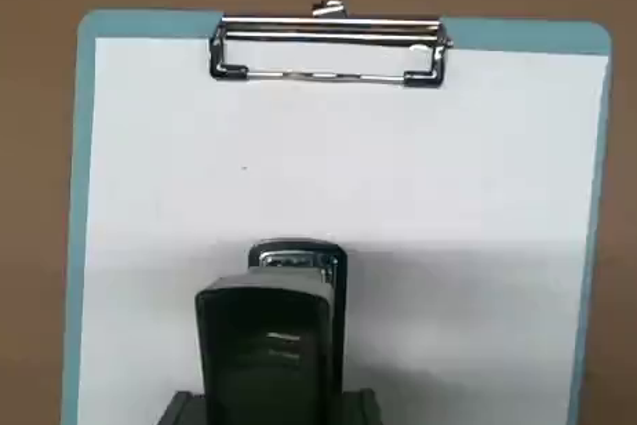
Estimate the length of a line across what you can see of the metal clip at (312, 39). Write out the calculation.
Real span: about 9.6 cm
Edges: (211, 36), (451, 45)
Span in pixels = sqrt((451 - 211)^2 + (45 - 36)^2) = 240 px
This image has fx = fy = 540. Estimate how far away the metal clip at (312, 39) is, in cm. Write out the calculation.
Distance = focal length * real span / span in pixels = 540 * 9.6 / 240 = 21.6 cm
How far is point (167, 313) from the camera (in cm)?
23.2
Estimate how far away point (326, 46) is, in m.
0.217
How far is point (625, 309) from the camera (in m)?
0.212
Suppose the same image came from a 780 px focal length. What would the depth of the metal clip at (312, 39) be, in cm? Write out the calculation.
Distance = focal length * real span / span in pixels = 780 * 9.6 / 240 = 31.2 cm
